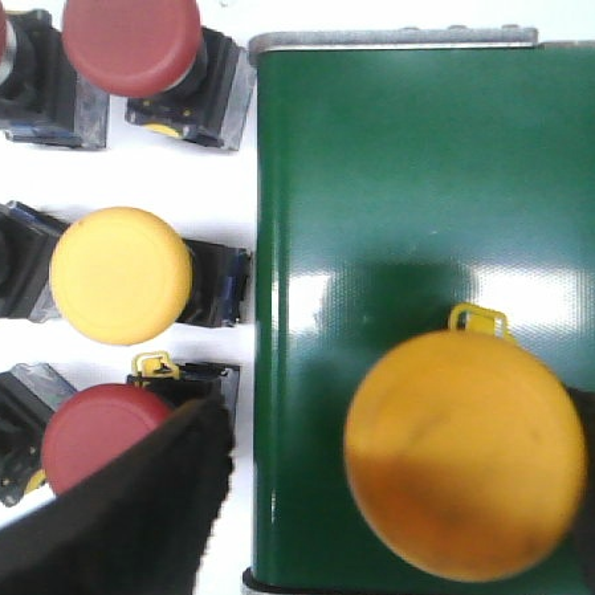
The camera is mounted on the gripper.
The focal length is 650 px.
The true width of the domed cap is 1.6 inches.
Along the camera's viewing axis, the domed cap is 4.2 inches out.
